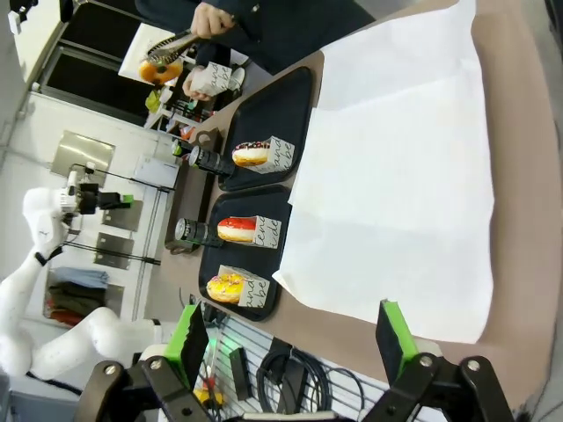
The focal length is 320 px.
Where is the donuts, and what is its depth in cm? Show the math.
Position in the image: (252, 154)
Edge pixels: (251, 143), (251, 165)
Size in pixels = 165 - 143 = 22 px
Actual size ≈ 4.2 cm
Depth = focal length * actual size / size in pixels = 320 * 4.2 / 22 = 61.1 cm
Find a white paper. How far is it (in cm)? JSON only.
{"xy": [396, 175], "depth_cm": 39.1}
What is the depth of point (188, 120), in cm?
298.6
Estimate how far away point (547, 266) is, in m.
0.232
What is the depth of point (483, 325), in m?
0.267
